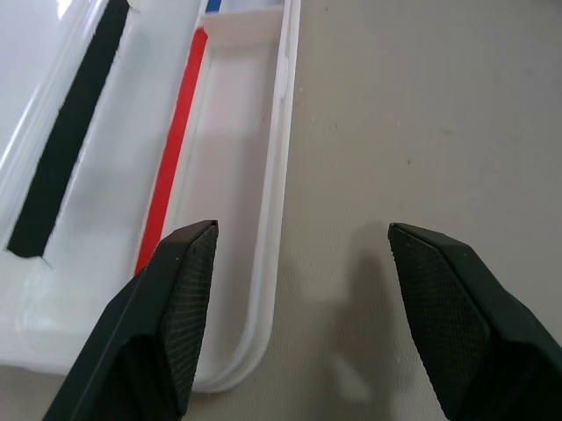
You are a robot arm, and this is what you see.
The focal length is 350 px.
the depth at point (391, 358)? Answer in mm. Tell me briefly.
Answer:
The depth is 101 mm.
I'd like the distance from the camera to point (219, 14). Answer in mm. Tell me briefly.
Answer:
That's 157 mm.
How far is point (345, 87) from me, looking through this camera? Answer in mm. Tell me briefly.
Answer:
About 146 mm from the camera.
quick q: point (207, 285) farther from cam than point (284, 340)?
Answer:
no
